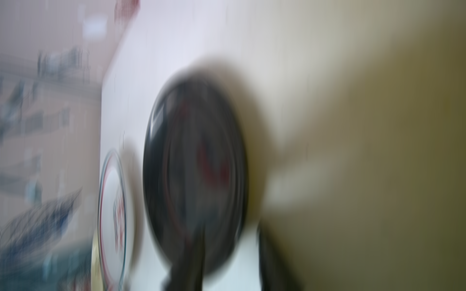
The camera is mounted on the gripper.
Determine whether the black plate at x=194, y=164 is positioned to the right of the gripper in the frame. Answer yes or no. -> No.
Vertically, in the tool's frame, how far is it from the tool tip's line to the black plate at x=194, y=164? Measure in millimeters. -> Up 13 mm.
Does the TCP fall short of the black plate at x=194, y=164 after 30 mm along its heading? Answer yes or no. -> Yes.
